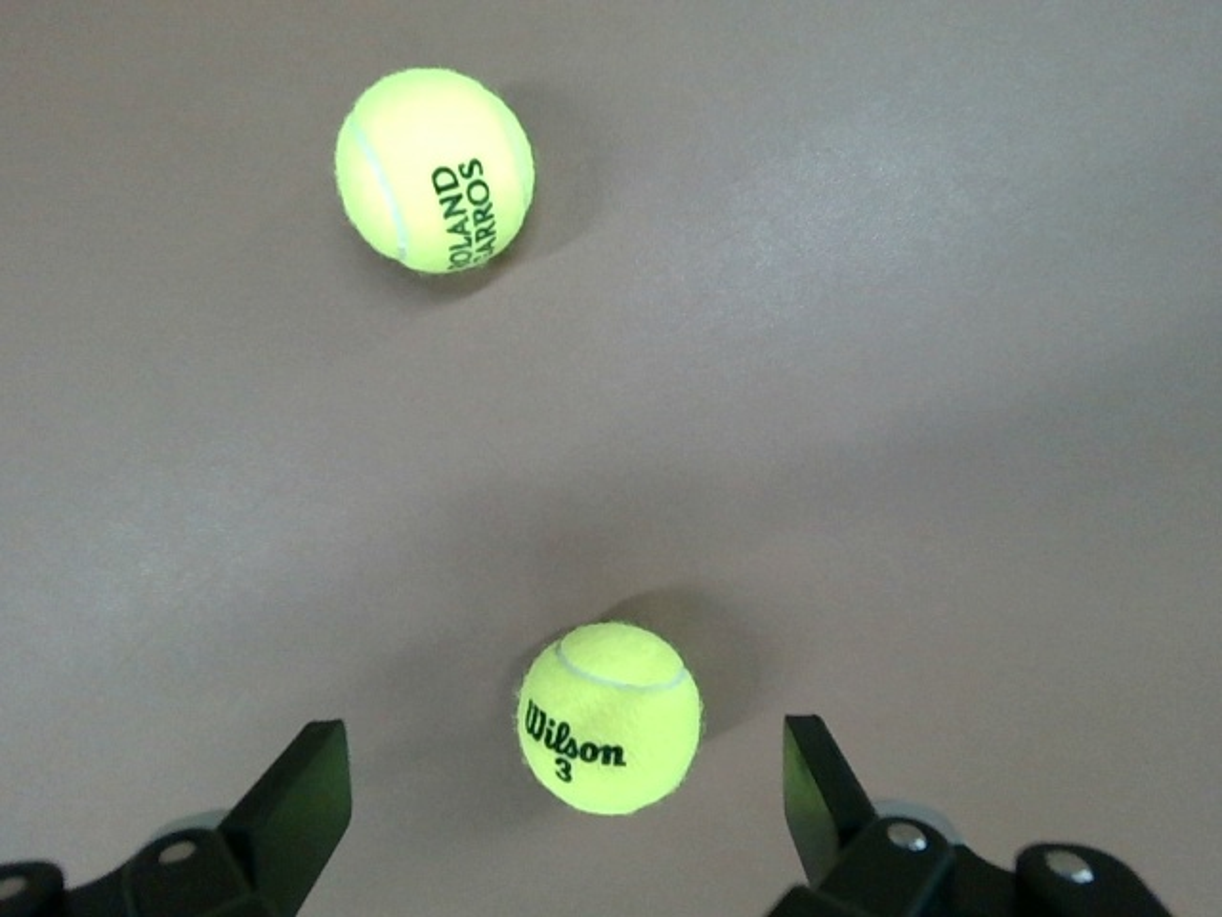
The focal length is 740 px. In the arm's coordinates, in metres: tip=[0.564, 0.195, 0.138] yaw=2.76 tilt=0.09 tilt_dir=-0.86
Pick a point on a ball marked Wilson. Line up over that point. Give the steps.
Ball marked Wilson: at (610, 719)
Going straight down, the gripper lands at: (612, 580)
Offset right in the image ≈ 0.004 m
Offset up in the image ≈ -0.033 m
Image right, in the arm's axes = (cos(yaw), sin(yaw)) = (cos(2.76), sin(2.76)) = (-0.928, 0.372)
Image up, in the arm's axes = (-sin(yaw), cos(yaw)) = (-0.372, -0.928)
Move = offset right · image right + offset up · image up = 0.004 · (-0.928, 0.372) + (-0.033) · (-0.372, -0.928) = (0.009, 0.032) m
Target = tip + move = (0.564, 0.195) + (0.009, 0.032) = (0.573, 0.227) m
Length of the move = √(0.009² + 0.032²) = 0.033 m
Already lined up (within 0.02 m)? 0.033 ≥ 0.02, so no
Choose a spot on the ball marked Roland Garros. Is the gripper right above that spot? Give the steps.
Ball marked Roland Garros: at (436, 167)
Going straight down, the gripper lands at: (612, 580)
Offset right in the image ≈ -0.048 m
Offset up in the image ≈ 0.148 m
Image right, in the arm's axes = (cos(yaw), sin(yaw)) = (cos(2.76), sin(2.76)) = (-0.928, 0.372)
Image up, in the arm's axes = (-sin(yaw), cos(yaw)) = (-0.372, -0.928)
Move = offset right · image right + offset up · image up = -0.048 · (-0.928, 0.372) + 0.148 · (-0.372, -0.928) = (-0.011, -0.155) m
Target = tip + move = (0.564, 0.195) + (-0.011, -0.155) = (0.553, 0.040) m
Length of the move = √((-0.011)² + (-0.155)²) = 0.155 m
Lined up (within 0.02 m)? 0.155 ≥ 0.02, so no
